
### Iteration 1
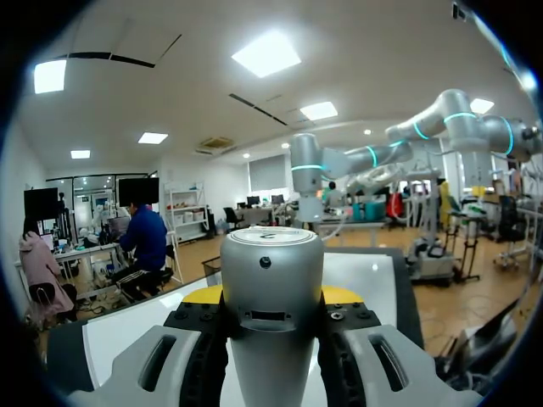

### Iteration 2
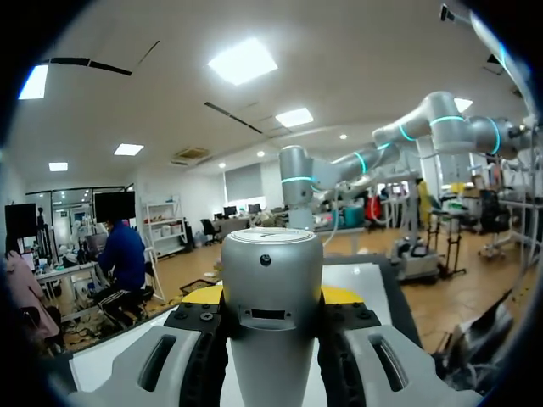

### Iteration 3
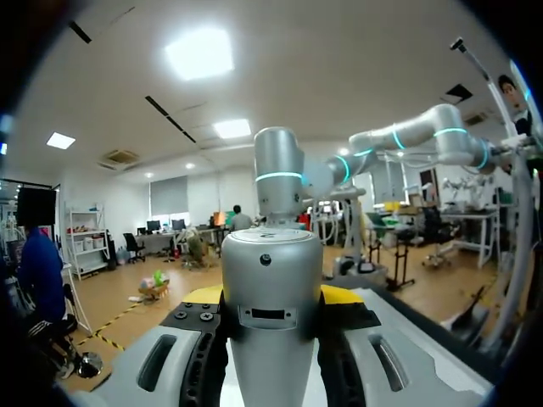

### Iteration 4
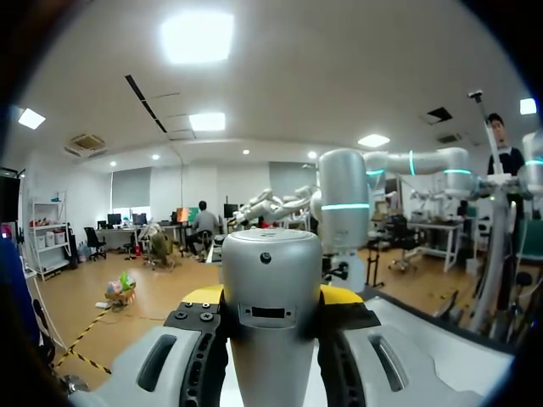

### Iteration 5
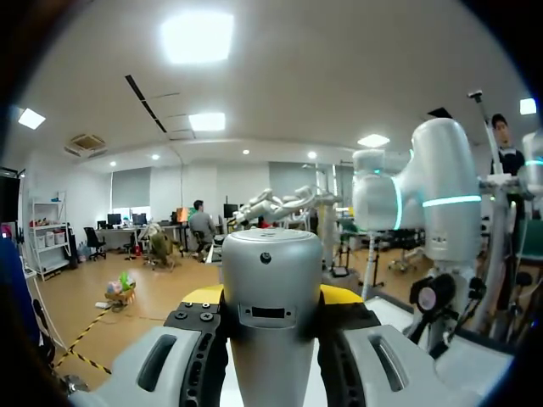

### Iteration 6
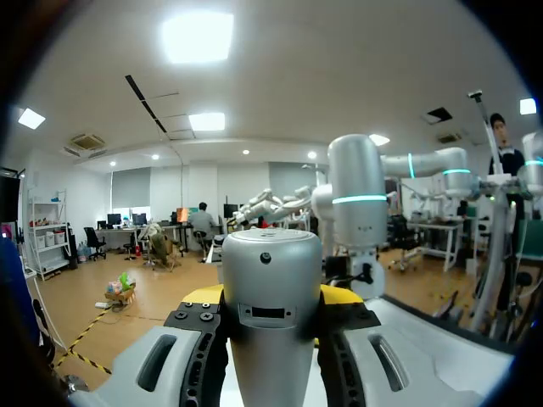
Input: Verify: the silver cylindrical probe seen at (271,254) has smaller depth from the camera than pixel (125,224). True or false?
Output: true
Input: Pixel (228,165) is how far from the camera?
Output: about 468 cm
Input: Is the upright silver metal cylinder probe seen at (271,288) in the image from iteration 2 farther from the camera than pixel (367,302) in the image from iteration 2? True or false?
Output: false
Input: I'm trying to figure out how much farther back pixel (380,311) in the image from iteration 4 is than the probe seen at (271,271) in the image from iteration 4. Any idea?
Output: about 38 cm
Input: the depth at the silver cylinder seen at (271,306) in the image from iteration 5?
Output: about 7 cm
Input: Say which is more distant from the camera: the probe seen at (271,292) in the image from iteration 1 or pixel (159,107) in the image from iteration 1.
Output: pixel (159,107) in the image from iteration 1
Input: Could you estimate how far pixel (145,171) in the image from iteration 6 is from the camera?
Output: about 417 cm
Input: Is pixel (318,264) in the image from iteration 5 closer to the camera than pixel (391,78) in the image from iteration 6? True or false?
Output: true
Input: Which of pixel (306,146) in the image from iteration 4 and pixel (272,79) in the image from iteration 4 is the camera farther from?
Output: pixel (306,146) in the image from iteration 4
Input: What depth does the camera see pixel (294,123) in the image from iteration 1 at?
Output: about 367 cm
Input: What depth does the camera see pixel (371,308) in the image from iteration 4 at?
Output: about 48 cm
